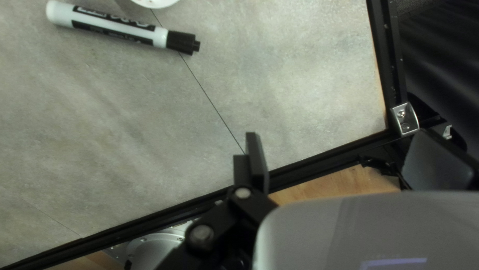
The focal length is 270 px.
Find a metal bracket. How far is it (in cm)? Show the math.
Pixel: (403, 112)
Edge pixels: (400, 104), (410, 134)
Size in pixels = √((410 − 400)² + (134 − 104)²) = 32 px
True size ≈ 3.3 cm
Depth = focal length × true size ÷ size in pixels = 270 × 3.3 ÷ 32 = 27.8 cm
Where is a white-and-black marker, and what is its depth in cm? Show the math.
Pixel: (67, 15)
Edge pixels: (120, 38), (125, 18)
Size in pixels = √((125 − 120)² + (38 − 18)²) = 21 px
True size ≈ 1.5 cm
Depth = focal length × true size ÷ size in pixels = 270 × 1.5 ÷ 21 = 19.3 cm
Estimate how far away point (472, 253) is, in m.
0.07
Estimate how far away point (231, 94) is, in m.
0.27
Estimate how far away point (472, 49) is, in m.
0.31
